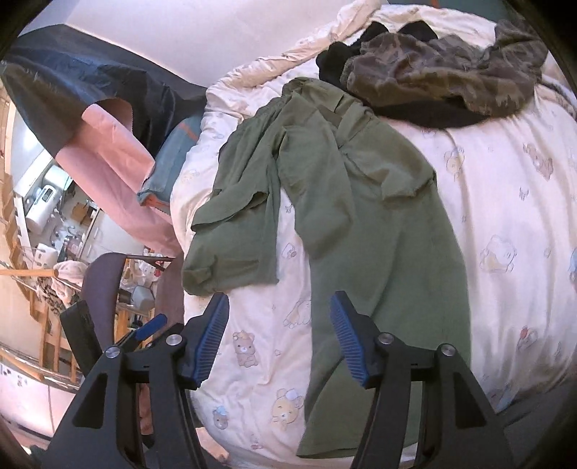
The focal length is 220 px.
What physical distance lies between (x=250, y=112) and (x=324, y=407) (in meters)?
0.889

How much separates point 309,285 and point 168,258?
0.755 metres

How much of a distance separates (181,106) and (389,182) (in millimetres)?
1053

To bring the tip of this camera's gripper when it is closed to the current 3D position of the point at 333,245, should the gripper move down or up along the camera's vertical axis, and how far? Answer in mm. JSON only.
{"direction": "up", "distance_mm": 31}

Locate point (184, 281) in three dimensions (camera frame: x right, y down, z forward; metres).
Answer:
(-0.220, 0.093, 0.466)

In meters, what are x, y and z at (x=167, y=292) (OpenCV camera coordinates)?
(-0.420, 0.188, 0.730)

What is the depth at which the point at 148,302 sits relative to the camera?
1.727m

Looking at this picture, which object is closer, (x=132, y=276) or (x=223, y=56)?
(x=223, y=56)

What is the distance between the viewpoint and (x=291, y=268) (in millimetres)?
356

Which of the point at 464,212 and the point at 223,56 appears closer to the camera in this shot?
the point at 464,212

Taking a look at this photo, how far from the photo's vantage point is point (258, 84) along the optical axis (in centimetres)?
94.0

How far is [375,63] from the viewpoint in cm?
29.8

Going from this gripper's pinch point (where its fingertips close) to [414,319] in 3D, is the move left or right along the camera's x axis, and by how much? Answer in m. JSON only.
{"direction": "right", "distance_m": 0.143}

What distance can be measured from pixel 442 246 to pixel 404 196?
90mm

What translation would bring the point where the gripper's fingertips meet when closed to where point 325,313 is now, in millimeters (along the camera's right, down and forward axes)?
(56, 58, 147)

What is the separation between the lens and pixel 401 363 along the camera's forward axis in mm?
61

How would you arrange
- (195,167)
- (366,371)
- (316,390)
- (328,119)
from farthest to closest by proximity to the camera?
1. (195,167)
2. (328,119)
3. (316,390)
4. (366,371)

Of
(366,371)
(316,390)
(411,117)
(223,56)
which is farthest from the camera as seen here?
(223,56)

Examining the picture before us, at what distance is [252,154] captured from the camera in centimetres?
57.6

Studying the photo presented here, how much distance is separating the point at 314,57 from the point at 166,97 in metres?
0.713

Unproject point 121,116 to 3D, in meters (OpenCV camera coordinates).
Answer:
(-0.684, -0.532, 0.648)

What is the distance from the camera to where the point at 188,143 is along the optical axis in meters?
0.847

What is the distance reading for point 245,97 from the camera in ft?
2.771

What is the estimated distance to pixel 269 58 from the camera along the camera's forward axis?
82.1 cm

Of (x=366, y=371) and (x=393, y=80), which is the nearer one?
(x=366, y=371)

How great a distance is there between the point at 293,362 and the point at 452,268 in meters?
0.240

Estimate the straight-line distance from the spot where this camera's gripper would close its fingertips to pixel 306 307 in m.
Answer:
0.190
